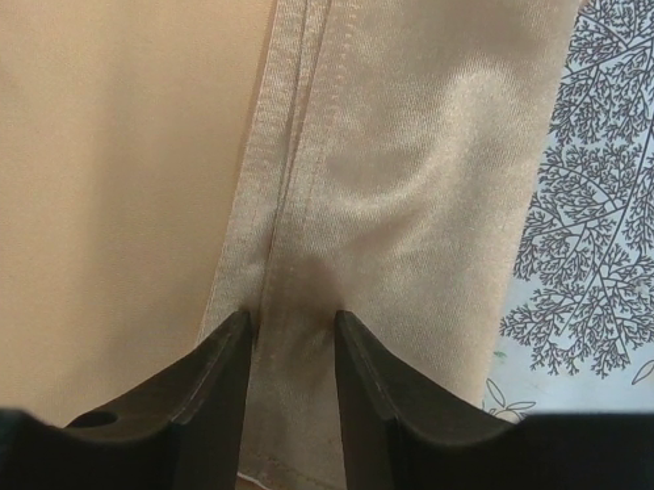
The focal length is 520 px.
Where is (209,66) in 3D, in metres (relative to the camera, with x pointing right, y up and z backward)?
(-0.032, 0.049, -0.140)

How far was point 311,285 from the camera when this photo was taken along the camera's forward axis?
0.475ft

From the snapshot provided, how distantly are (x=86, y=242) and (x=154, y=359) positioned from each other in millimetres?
39

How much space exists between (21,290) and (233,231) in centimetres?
6.5

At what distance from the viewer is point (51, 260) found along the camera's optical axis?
14.3cm

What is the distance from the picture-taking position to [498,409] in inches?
6.31

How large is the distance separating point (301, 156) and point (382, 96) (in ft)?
0.09

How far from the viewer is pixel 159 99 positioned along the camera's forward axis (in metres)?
0.14

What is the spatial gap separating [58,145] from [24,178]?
0.01 meters

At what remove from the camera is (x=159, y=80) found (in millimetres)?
140

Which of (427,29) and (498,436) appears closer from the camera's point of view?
(498,436)

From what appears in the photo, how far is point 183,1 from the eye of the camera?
0.14m

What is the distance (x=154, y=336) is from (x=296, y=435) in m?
0.05

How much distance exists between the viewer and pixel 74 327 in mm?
145

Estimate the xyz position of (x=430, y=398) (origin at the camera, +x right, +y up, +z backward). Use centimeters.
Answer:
(1.7, -2.5, -8.5)

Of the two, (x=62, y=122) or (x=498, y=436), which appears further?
(x=62, y=122)

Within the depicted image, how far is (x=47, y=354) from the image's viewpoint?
0.475 feet

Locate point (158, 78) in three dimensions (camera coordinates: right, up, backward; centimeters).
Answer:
(-4.7, 4.6, -14.0)

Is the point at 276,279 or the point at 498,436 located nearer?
the point at 498,436

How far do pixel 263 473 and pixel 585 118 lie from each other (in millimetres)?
139

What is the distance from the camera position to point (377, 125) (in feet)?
0.46
